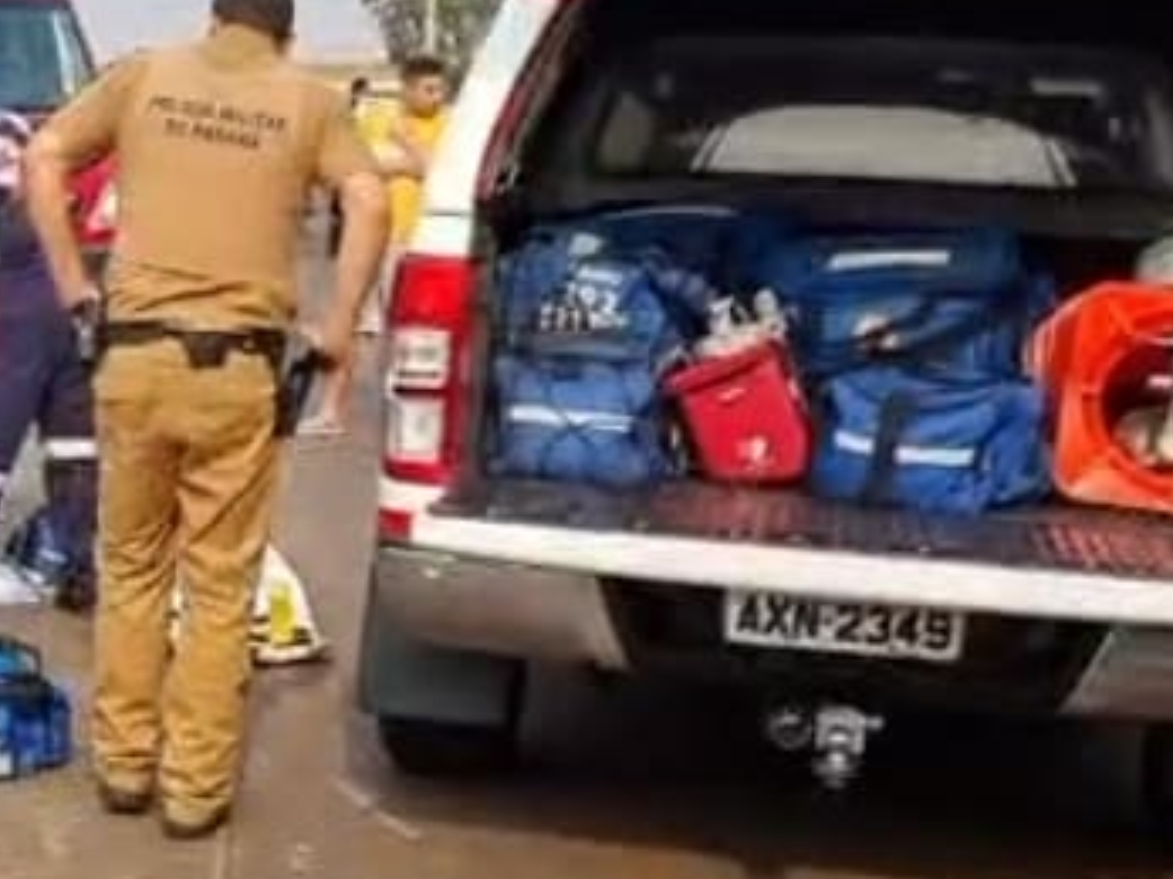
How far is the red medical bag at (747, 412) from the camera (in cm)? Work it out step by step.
Edges: (760, 339), (760, 486)
Real size ≈ 30.3 cm
Size in the image = 486 − 339 = 147 px
Focal length ≈ 2650 px
Depth = focal length × real size / size in the image = 2650 × 30.3 / 147 = 546.2 cm
